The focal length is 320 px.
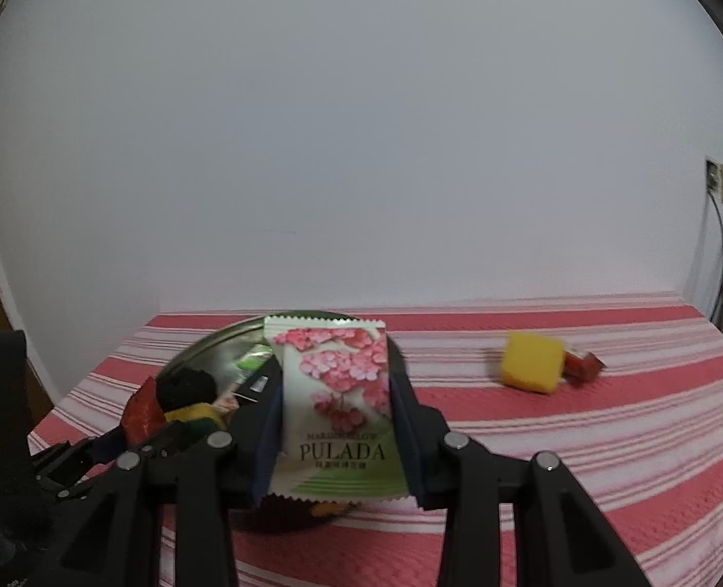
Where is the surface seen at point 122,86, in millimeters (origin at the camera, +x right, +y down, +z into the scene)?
(-476, -439, 398)

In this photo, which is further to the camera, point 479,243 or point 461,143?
point 479,243

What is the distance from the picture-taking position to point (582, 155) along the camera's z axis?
0.38 metres

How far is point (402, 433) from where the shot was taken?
3.64 inches

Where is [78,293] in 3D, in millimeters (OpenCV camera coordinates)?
(-842, -7, 659)

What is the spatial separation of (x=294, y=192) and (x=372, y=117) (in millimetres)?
170

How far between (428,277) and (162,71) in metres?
0.62

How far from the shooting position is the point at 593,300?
440 mm

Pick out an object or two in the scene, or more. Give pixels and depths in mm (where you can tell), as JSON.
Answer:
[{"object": "loose yellow sponge", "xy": [532, 362], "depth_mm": 288}, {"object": "small red packet", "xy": [583, 364], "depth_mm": 276}, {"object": "striped worktop", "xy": [601, 464]}, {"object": "white flowered packet marked PULADA", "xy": [337, 403], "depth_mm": 107}, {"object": "bowl", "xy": [212, 349]}]

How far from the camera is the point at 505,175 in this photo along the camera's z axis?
0.41 meters

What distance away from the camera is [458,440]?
77 millimetres

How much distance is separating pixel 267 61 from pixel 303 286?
0.39 metres

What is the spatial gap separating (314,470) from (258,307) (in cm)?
51.3

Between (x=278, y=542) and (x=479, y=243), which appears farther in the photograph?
(x=479, y=243)

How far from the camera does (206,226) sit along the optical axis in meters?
0.52

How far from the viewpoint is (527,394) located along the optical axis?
290 millimetres

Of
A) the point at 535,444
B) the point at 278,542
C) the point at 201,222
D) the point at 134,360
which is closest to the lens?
the point at 278,542

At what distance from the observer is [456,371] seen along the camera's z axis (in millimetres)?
345
